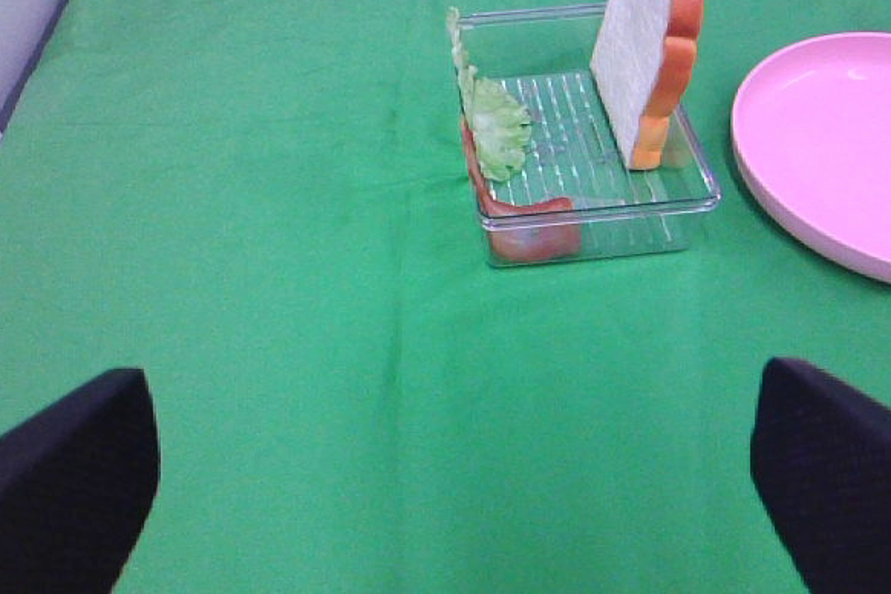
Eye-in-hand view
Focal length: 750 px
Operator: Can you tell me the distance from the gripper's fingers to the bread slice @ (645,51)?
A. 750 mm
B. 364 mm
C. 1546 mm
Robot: B. 364 mm
